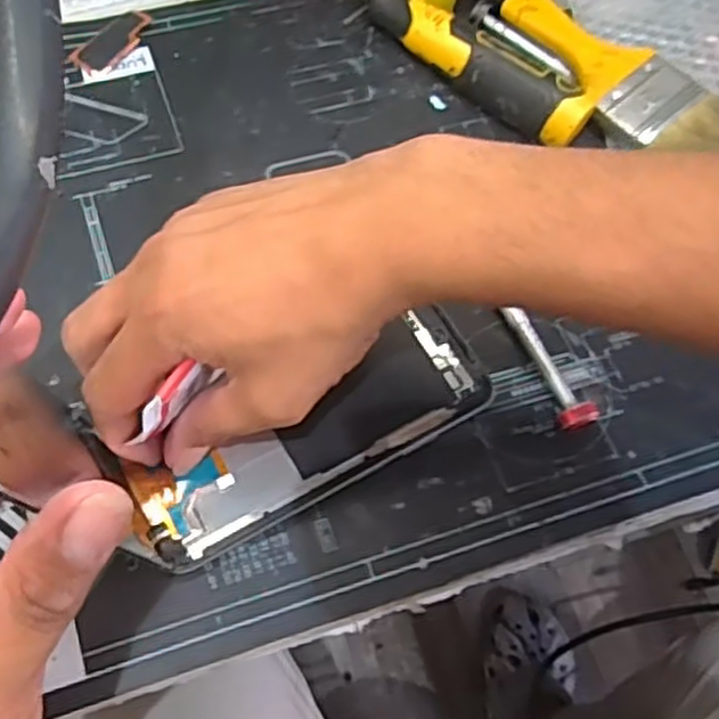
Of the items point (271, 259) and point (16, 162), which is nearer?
point (16, 162)

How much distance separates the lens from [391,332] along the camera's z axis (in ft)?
1.24

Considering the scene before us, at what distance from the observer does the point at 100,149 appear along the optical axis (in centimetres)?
39.0

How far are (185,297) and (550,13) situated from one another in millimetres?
287

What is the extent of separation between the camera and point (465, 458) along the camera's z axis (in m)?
0.37

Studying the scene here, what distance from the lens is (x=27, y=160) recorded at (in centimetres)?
15.0

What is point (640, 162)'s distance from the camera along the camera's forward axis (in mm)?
260

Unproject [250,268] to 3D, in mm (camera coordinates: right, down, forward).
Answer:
(-38, -32, 271)

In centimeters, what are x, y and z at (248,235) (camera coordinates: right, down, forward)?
(-3.9, -4.4, 27.6)

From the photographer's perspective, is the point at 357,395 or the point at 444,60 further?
the point at 444,60

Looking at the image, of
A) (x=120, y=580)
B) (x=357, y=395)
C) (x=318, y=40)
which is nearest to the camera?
(x=120, y=580)

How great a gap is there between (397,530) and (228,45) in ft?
0.89

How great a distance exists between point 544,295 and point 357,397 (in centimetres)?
12.5

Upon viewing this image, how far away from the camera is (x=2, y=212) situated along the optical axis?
0.14 metres

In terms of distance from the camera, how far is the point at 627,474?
37.9 cm

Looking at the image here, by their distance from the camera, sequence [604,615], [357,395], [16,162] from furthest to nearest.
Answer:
[604,615] → [357,395] → [16,162]

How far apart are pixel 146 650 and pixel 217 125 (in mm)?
255

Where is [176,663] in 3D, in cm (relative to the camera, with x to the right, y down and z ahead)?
(-7.3, 11.9, 31.7)

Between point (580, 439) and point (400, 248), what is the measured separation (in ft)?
0.52

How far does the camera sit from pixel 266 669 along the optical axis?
0.55m

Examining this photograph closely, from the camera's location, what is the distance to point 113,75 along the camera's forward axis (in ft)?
1.34

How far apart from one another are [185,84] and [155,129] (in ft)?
0.11
